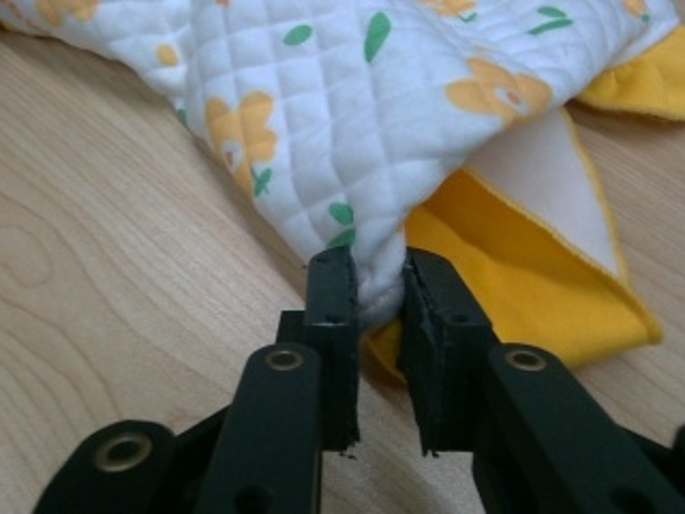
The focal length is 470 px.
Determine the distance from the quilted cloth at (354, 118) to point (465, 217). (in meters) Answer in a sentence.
They're about 0.036 m apart.
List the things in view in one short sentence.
A white quilted floral cloth item with yellow fabric, a black gripper and a wood-grain surface.
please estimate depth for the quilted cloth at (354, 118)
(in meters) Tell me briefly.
Somewhere near 0.094 m.
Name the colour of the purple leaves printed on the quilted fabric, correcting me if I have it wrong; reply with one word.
Green
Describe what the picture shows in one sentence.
A black two-fingered gripper is closed around the edge of a quilted, flower-patterned cloth item with yellow parts, lying on a light wood-grain surface.
